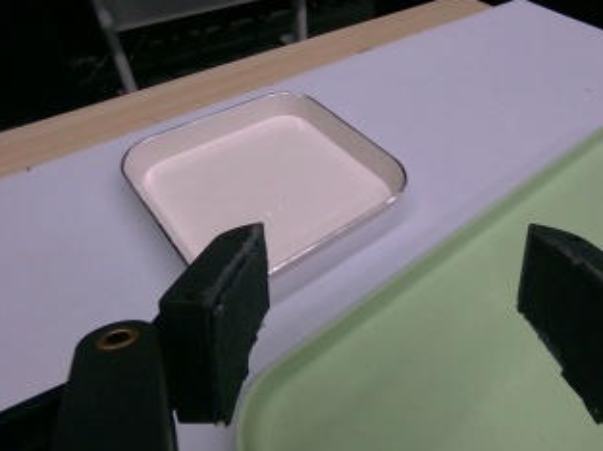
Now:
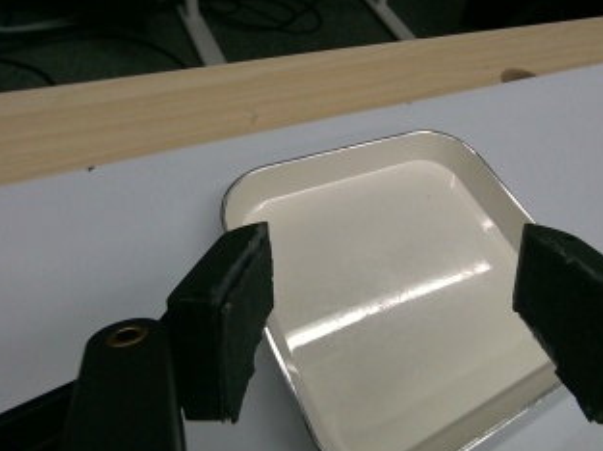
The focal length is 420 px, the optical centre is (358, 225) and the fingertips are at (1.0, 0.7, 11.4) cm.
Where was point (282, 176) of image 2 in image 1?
[163, 143]
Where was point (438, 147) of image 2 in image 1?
[289, 103]
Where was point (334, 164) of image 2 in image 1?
[206, 130]
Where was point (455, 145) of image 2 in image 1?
[303, 100]
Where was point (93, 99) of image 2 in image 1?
[28, 133]
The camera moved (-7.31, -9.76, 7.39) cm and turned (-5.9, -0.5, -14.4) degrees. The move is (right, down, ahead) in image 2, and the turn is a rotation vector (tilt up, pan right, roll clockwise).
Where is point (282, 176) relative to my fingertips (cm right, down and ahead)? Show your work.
In image 1: (163, 143)
Lens distortion: small
Without the rotation = (163, 143) rotated by (5.9, 0.5, 14.4) degrees = (194, 50)
Disparity in y = 50 - 176 = -126 px
Pixels from centre = 50 - 225 = -175 px
Depth = (focal length * move down - pixels from centre * move ahead) / disparity = (420 * (-9.76) - (-175) * 7.39) / (-126) = (-4099.2 - (-1293.25)) / (-126) = -2805.95 / (-126) = 22.3 cm
Right of the camera = (x - centre x) * depth / focal length = (282 - 358) * 22.3 / 420 = -4.0 cm
Down from the camera = (y - centre y) * depth / focal length = (176 - 225) * 22.3 / 420 = -2.6 cm
From the fingertips = (right, down, depth) - fingertips = (-4.0, -2.6, 22.3) - (1.0, 0.7, 11.4) = (-5.0, -3.3, 10.9) cm
Would the fingertips close on that exact spot? no
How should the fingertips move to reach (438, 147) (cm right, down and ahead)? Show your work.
In image 1: (289, 103)
Lens distortion: small
Without the rotation = (289, 103) rotated by (5.9, 0.5, 14.4) degrees = (329, 41)
Disparity in x = 329 - 438 = -109 px
Pixels from centre = 329 - 358 = -29 px
Depth = (focal length * move right - pixels from centre * move ahead) / disparity = (420 * (-7.31) - (-29) * 7.39) / (-109) = (-3070.2 - (-214.31)) / (-109) = -2855.89 / (-109) = 26.2 cm
Right of the camera = (x - centre x) * depth / focal length = (438 - 358) * 26.2 / 420 = 5.0 cm
Down from the camera = (y - centre y) * depth / focal length = (147 - 225) * 26.2 / 420 = -4.9 cm
From the fingertips = (right, down, depth) - fingertips = (5.0, -4.9, 26.2) - (1.0, 0.7, 11.4) = (4.0, -5.6, 14.8) cm
Would the fingertips close on that exact spot? no
